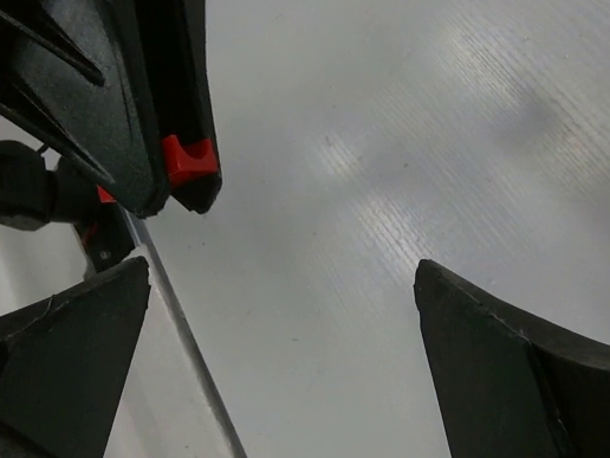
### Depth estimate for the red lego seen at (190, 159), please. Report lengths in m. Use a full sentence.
The red lego seen at (190, 159) has a depth from the camera of 0.123m.

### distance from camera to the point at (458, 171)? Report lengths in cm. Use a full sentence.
The depth of the point at (458, 171) is 34.3cm.

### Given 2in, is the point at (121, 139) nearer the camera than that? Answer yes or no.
No

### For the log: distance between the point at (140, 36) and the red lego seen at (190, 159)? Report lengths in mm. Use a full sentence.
From the point at (140, 36) to the red lego seen at (190, 159) it is 37mm.

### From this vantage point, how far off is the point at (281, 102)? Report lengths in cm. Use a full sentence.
Looking through the camera, the point at (281, 102) is about 43.8cm away.

